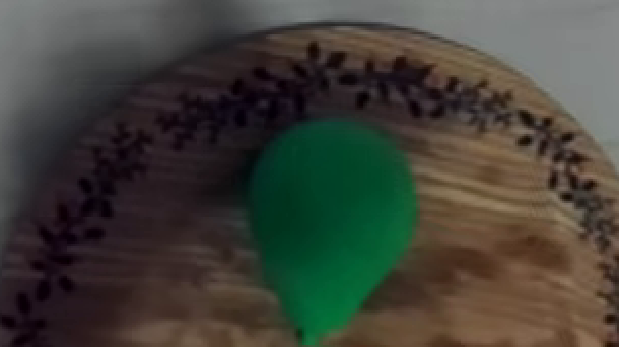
- From the camera, how far is the green toy pear at (331, 222) (mm)?
- 263 mm
- quick q: the point at (346, 228) farther from cam than the point at (179, 333)?
- No
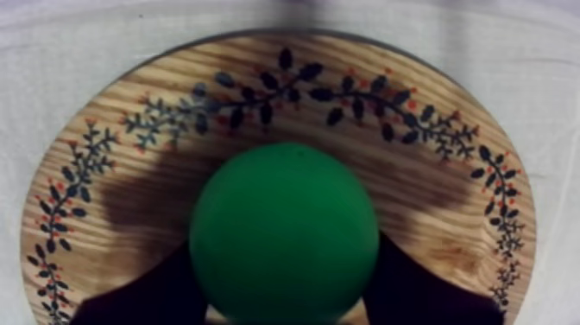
- From the camera, how far is the point at (444, 277) (mm)?
- 164 mm
- quick q: the point at (515, 72) farther from cam than the green pear at (283, 231)?
- Yes
